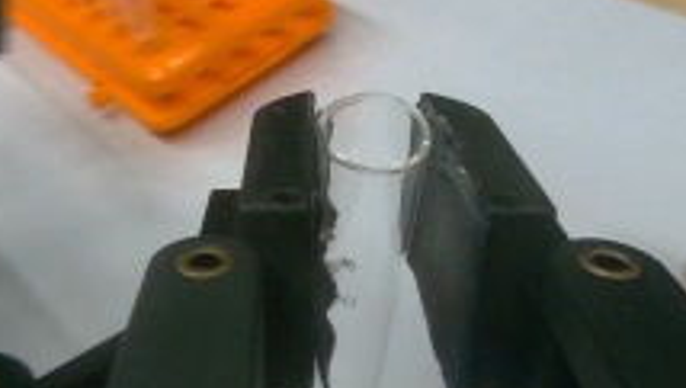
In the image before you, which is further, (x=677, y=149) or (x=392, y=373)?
(x=677, y=149)

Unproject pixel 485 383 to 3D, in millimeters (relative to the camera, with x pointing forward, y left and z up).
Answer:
(85, -16, -22)

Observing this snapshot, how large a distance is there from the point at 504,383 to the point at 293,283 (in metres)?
0.028

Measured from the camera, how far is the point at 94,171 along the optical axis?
330mm

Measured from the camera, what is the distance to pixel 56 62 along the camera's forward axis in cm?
39.4

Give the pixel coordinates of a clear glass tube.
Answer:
[363, 264]

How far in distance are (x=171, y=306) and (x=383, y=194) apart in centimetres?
3.0

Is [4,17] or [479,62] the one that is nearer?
[4,17]

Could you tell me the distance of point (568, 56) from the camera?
358 millimetres

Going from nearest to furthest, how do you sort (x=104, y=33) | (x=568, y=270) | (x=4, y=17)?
(x=568, y=270)
(x=4, y=17)
(x=104, y=33)

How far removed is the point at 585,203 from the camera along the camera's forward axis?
29.4cm

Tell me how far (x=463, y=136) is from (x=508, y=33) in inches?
12.02

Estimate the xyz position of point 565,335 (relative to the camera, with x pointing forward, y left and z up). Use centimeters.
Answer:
(6.8, -2.1, -1.3)

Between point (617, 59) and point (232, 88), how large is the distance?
0.632 feet

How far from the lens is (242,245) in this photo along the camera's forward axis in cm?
7.2

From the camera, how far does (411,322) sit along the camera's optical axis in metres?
0.264

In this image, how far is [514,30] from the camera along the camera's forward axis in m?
0.376

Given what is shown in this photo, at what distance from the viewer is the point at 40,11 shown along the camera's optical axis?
0.357m
